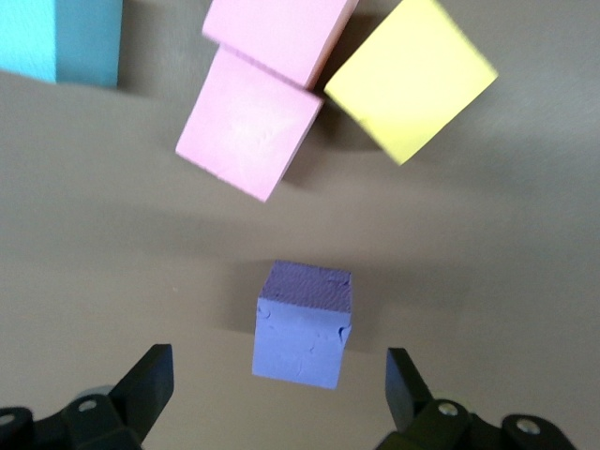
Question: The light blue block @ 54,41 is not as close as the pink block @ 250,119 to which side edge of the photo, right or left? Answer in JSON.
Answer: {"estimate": "right"}

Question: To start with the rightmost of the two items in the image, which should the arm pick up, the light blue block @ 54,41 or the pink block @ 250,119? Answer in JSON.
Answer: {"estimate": "the pink block"}

